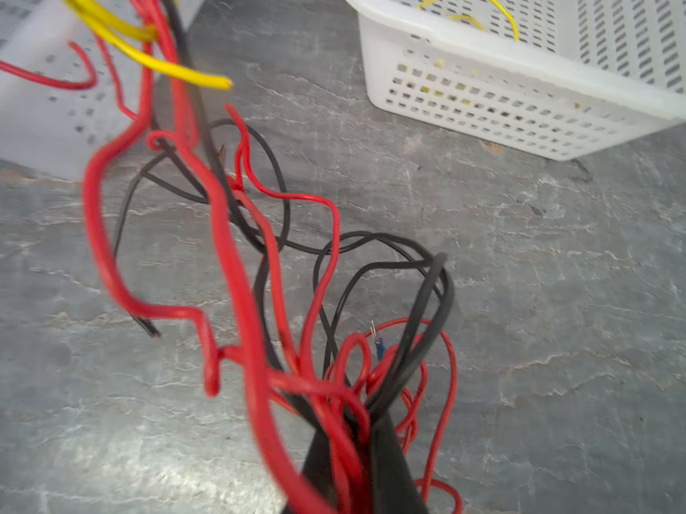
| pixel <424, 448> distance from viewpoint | 19.2 centimeters |
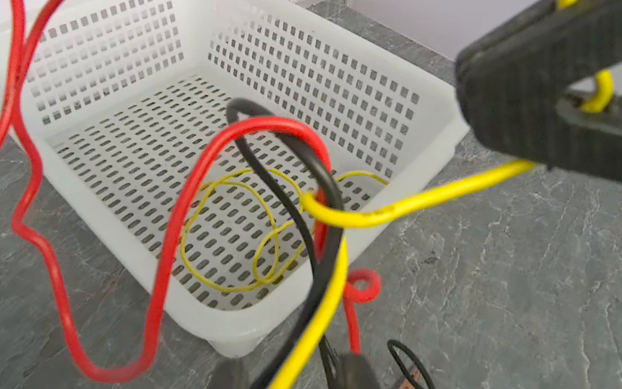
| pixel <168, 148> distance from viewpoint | 45.9 centimeters |
